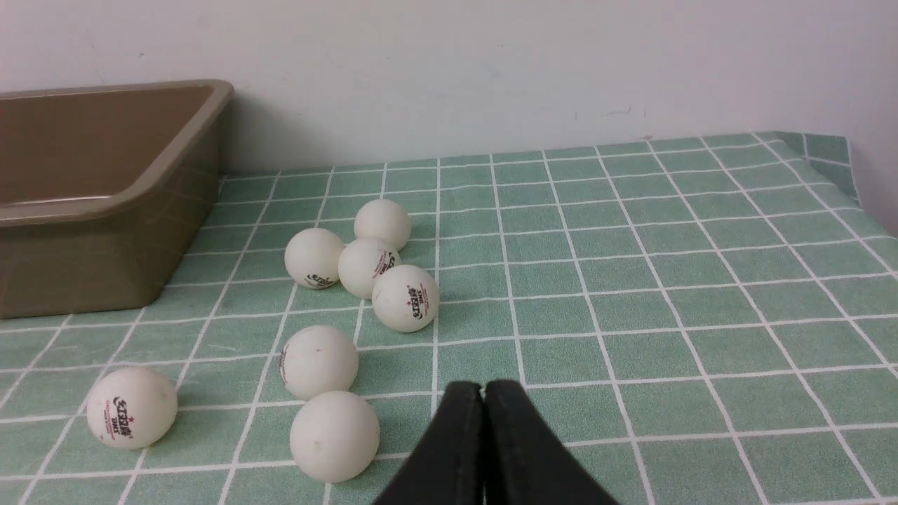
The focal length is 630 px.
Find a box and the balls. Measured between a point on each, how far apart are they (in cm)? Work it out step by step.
Box: pixel (85, 259), depth ≈ 38.8 cm
Balls: pixel (405, 298), depth ≈ 36.1 cm
Difference in the image plane ≈ 19.7 cm
Depth difference = 38.8 - 36.1 = 2.7 cm
Distance = √(difference in the image plane² + depth difference²) = √(19.7² + 2.7²) = 19.9 cm
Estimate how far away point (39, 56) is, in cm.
51.0
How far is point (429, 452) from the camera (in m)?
0.089
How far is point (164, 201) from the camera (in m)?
0.421
